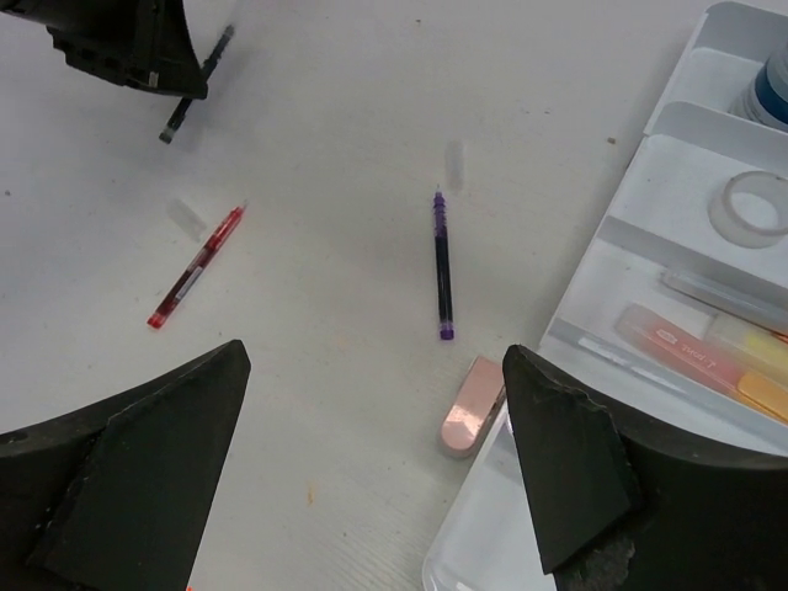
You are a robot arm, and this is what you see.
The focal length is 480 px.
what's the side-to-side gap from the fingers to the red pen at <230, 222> 12.8 cm left.
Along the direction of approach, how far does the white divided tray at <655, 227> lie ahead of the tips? 17.8 cm.
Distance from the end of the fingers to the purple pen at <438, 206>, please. 24.1 cm.
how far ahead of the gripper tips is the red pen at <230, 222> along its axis 21.5 cm.
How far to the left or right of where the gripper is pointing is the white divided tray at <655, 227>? 19.2 cm right.
